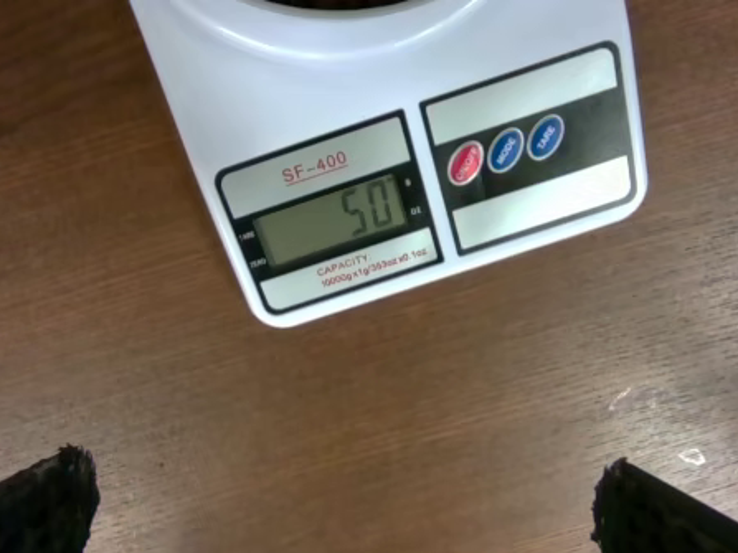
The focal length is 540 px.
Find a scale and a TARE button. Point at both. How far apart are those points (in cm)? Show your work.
Scale: pixel (411, 131), depth ≈ 18.1 cm
TARE button: pixel (547, 132), depth ≈ 18.4 cm
Offset across the image ≈ 4.7 cm
Depth offset = 18.4 − 18.1 = 0.3 cm
Straight-line distance = √(offset across the image² + depth offset²) = √(4.7² + 0.3²) = 4.7 cm
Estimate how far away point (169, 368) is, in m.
0.219
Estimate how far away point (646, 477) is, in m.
0.086
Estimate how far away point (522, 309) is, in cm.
21.8
